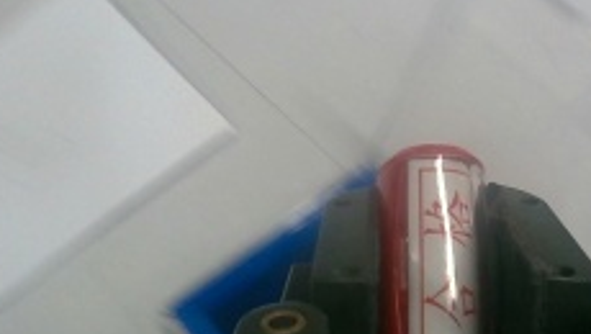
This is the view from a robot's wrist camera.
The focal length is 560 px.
How far from the camera would you say the spot at (373, 24) is? No need to be exact.

255mm.

Depth difference? the spot at (80, 62) vs. the spot at (366, 314). No need to be exact.

178mm.

So how far away from us is the spot at (569, 222) in this picture? No need to be exact.

197mm.

How far off is the spot at (399, 21) from the spot at (80, 62)? No need to be exact.

137mm.

From the camera, how far is the spot at (399, 21)? No need to be exact.

255mm.

Could you estimate how far the spot at (114, 276) is from the camera? No need to be exact.

202mm.

distance from camera to the spot at (142, 253)? No need to be exact.

205mm.

